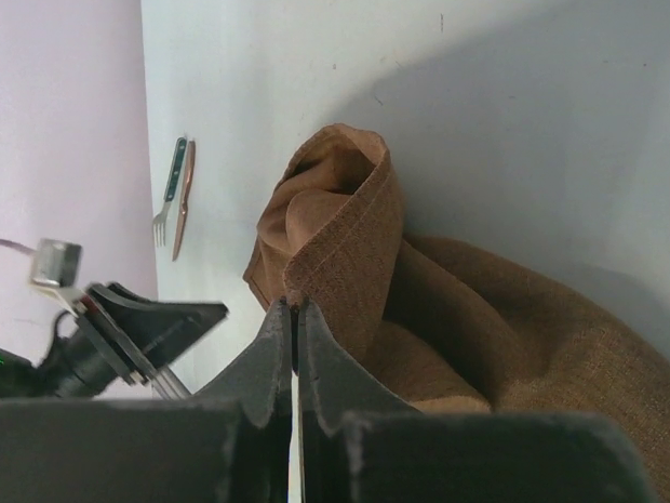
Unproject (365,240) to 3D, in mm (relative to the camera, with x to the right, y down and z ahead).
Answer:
(12, -4, 184)

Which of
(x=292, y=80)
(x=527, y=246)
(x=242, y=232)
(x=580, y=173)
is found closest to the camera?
(x=580, y=173)

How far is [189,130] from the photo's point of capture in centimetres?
62.1

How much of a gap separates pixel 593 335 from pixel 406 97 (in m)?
0.181

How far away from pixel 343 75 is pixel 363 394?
31.8 cm

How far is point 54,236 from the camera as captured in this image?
0.790 meters

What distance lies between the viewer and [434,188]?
0.299 meters

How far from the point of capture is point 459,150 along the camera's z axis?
281mm

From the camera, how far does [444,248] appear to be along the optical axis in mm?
278

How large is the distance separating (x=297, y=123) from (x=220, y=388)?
0.361m

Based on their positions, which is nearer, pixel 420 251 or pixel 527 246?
pixel 527 246

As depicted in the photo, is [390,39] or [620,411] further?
[390,39]

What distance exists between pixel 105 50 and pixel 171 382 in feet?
1.962

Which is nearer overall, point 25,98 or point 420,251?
point 420,251

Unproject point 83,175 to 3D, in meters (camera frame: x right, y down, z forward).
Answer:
(-0.448, -0.135, 0.798)

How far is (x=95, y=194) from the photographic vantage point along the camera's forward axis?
2.679 feet

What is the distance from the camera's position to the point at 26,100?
2.376 ft

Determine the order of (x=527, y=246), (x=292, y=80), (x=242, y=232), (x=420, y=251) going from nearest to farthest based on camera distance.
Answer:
(x=527, y=246)
(x=420, y=251)
(x=292, y=80)
(x=242, y=232)

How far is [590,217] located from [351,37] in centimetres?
21.3

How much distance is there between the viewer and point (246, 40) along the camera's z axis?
0.467m

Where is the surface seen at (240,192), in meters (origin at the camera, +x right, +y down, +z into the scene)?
(-0.107, -0.067, 0.517)

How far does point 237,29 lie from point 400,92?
0.838 feet

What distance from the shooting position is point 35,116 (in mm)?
736
